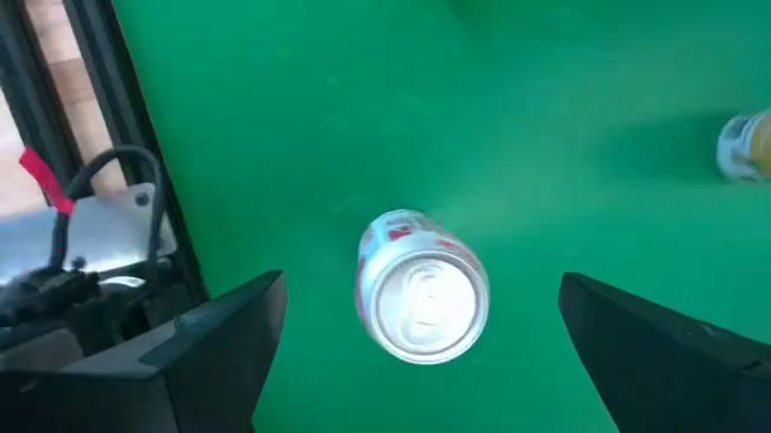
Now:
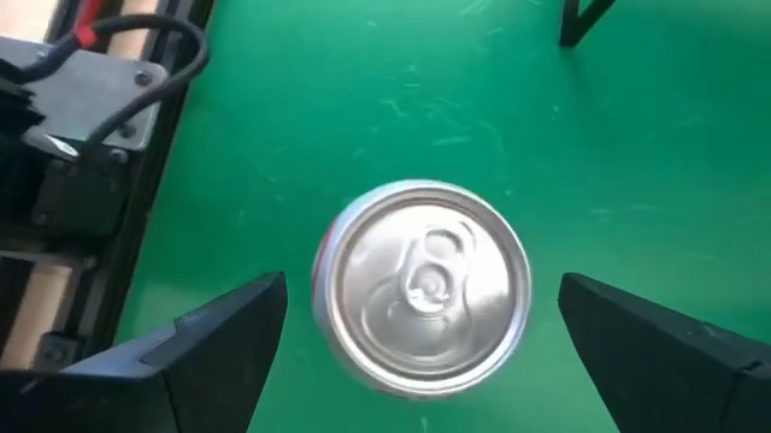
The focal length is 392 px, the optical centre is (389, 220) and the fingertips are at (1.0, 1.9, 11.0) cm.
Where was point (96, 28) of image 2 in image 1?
[71, 193]
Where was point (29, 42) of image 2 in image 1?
[37, 212]
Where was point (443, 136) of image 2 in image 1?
[385, 125]
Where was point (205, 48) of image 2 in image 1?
[157, 163]
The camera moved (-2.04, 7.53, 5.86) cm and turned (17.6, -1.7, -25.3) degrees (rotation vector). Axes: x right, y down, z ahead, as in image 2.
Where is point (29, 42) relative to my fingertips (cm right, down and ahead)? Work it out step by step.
In image 1: (37, 212)
Lens distortion: small
Corrected for the turn = (37, 212) rotated by (-17.6, 1.7, 25.3) degrees = (73, 185)
Shift in y = 185 - 42 = 143 px
Pixels from centre = 185 - 220 = -35 px
Depth = (focal length * move down - pixels from centre * move ahead) / shift = (392 * 7.53 - (-35) * 5.86) / 143 = (2951.76 - (-205.1)) / 143 = 3156.86 / 143 = 22.1 cm
Right of the camera ≈ -20.5 cm
Down from the camera ≈ -10.2 cm
From the fingertips = (right, down, depth) - fingertips = (-20.5, -10.2, 22.1) - (1.0, 1.9, 11.0) = (-21.5, -12.1, 11.1) cm
Is that point where the fingertips would close? no
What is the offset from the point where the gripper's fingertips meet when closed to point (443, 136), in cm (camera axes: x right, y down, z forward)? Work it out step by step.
In image 1: (385, 125)
Lens distortion: small
Corrected for the turn = (385, 125) rotated by (-17.6, 1.7, 25.3) degrees = (410, 253)
Shift in y = 253 - 136 = 117 px
Pixels from centre = 253 - 220 = 33 px
Depth = (focal length * move down - pixels from centre * move ahead) / shift = (392 * 7.53 - 33 * 5.86) / 117 = (2951.76 - 193.38) / 117 = 2758.38 / 117 = 23.6 cm
Right of the camera = (x - centre x) * depth / focal length = (443 - 389) * 23.6 / 392 = 3.3 cm
Down from the camera = (y - centre y) * depth / focal length = (136 - 220) * 23.6 / 392 = -5.1 cm
From the fingertips = (right, down, depth) - fingertips = (3.3, -5.1, 23.6) - (1.0, 1.9, 11.0) = (2.3, -7.0, 12.6) cm
Is that point where the fingertips would close? no
